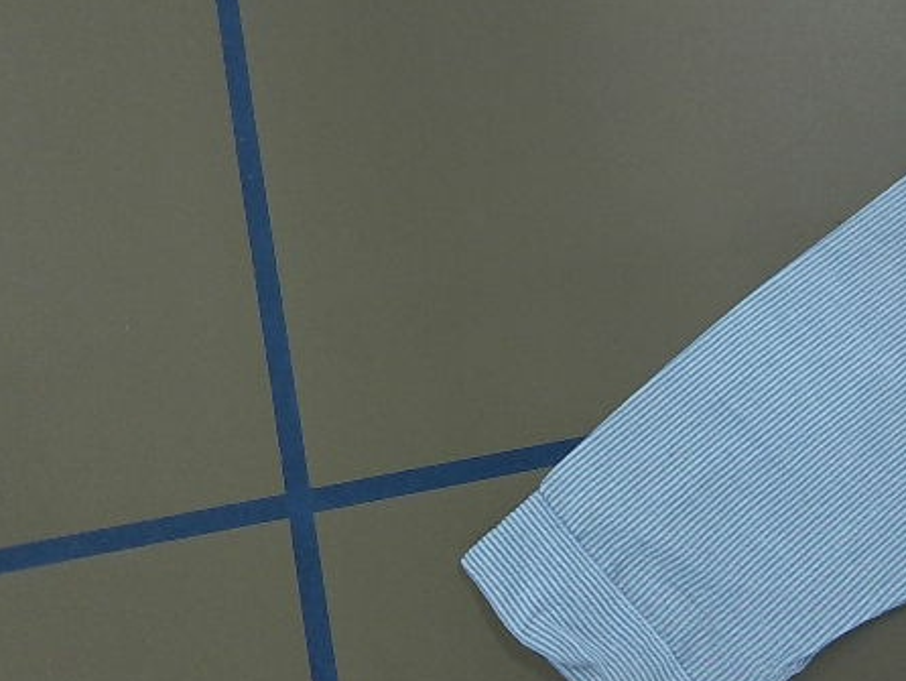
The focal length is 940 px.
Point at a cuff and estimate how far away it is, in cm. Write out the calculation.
Location: (553, 594)
Endpoints: (556, 668), (630, 605)
Span in the image = √((630 - 556)² + (668 - 605)²) = 97 px
Actual span ≈ 3.8 cm
Depth = focal length · actual span / span in the image = 940 · 3.8 / 97 = 36.8 cm
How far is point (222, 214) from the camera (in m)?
0.412
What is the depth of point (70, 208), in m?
0.408
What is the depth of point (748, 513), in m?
0.394
